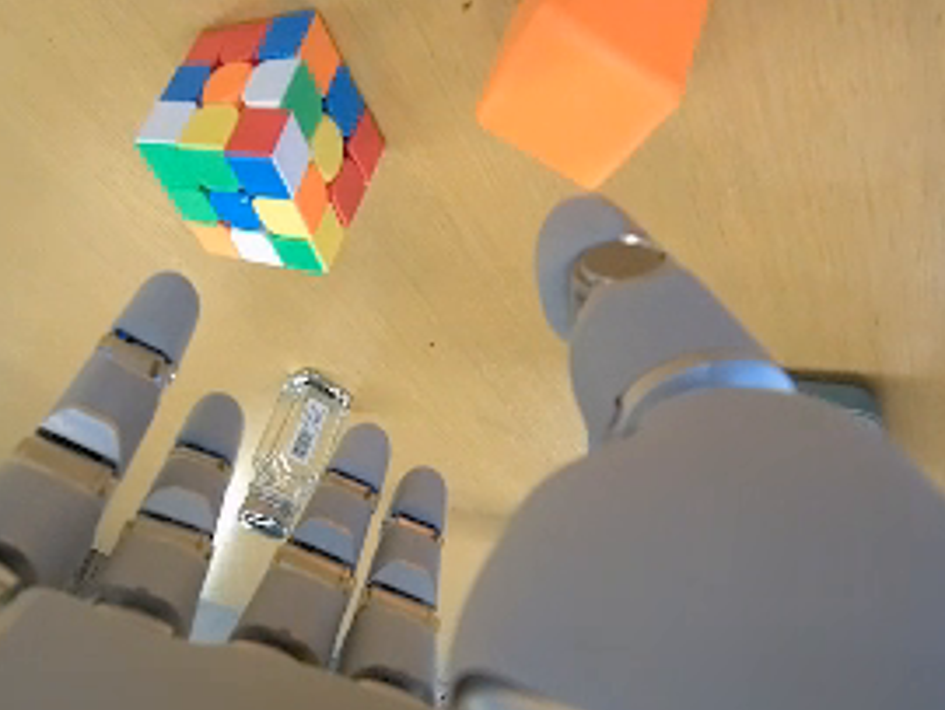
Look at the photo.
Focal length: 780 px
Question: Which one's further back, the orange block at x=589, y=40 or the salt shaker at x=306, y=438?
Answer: salt shaker

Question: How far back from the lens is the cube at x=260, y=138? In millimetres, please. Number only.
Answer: 251

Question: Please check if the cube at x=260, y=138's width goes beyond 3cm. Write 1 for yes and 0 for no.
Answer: 1

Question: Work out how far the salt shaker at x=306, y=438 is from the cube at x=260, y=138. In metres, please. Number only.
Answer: 0.262

